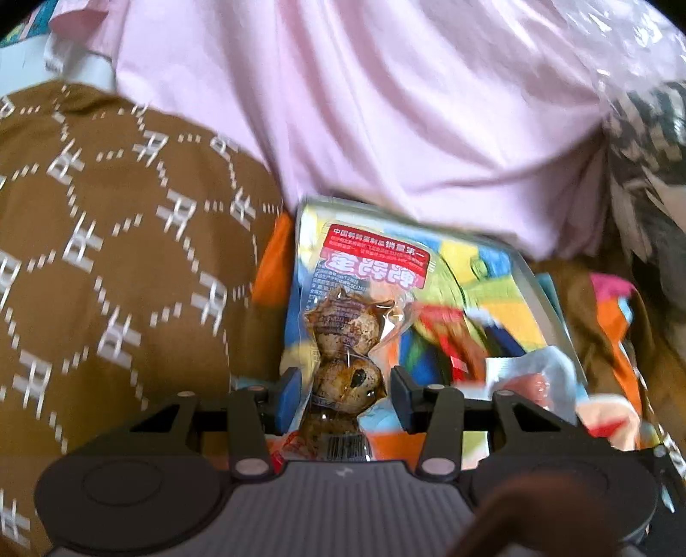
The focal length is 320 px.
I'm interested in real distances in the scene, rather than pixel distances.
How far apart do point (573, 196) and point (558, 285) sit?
0.231 m

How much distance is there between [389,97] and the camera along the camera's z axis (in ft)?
1.078

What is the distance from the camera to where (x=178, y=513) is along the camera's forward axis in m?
0.042

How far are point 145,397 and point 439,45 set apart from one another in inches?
18.56

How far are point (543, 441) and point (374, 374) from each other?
3.37 inches

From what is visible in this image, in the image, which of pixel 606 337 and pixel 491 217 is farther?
pixel 491 217

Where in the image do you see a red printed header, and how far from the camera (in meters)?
(375, 251), 0.157 meters

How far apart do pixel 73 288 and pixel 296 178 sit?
0.271 metres

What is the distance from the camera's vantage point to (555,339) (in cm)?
36.4

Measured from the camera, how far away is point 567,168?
0.437 meters

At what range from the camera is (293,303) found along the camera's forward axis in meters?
0.256

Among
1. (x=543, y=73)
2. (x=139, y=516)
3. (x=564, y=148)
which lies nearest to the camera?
(x=139, y=516)

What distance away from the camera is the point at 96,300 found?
0.529 ft

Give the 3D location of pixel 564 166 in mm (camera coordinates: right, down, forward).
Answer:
(389, -233, 434)

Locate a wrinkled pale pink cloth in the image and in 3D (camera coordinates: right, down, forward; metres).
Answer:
(407, 112), at (0.076, -0.229, 0.340)

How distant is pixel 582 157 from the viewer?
429 millimetres

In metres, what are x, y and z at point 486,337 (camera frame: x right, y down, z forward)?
(0.155, 0.044, 0.326)

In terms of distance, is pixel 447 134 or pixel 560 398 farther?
pixel 447 134

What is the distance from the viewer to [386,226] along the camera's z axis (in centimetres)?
40.8
